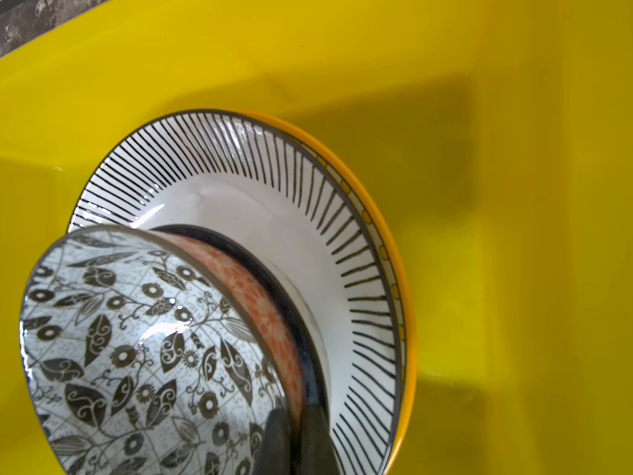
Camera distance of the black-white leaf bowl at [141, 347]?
Its depth is about 13.8 centimeters.

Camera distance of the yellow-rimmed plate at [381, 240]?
Its depth is about 11.8 centimeters.

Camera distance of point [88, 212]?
Its depth is about 17.2 centimeters.

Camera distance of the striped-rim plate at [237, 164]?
Its depth is about 15.0 centimeters.

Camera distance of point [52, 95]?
Its depth is about 14.9 centimeters.

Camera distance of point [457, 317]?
Its depth is about 16.2 centimeters.

